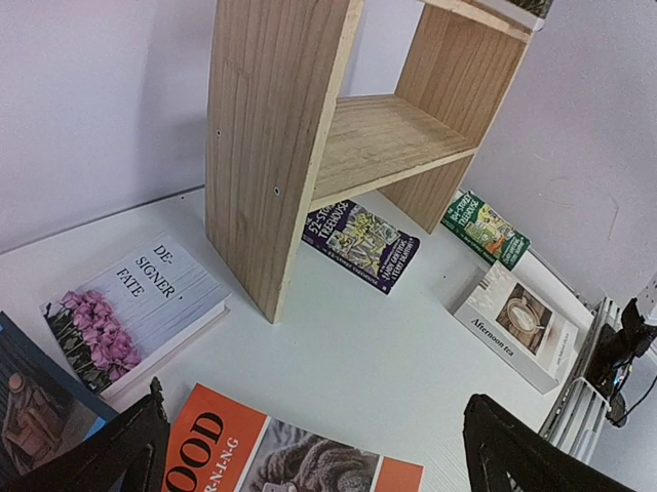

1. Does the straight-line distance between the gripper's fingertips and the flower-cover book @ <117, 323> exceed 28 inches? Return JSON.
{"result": false}
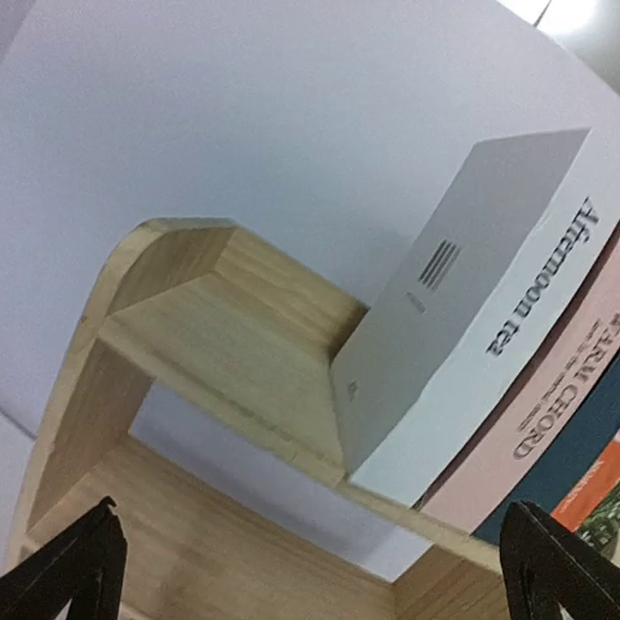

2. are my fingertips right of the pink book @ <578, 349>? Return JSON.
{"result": false}
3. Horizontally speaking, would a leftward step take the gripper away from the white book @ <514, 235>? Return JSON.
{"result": true}
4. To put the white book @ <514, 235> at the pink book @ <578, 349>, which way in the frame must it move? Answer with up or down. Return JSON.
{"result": "down"}
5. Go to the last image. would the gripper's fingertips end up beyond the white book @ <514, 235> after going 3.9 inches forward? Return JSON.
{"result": false}
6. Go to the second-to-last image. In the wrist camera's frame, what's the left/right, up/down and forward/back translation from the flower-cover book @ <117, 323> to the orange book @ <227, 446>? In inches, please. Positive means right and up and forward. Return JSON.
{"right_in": 5.9, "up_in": -4.3, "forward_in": -2.4}
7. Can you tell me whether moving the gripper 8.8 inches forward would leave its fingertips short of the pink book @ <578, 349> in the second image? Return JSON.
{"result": false}
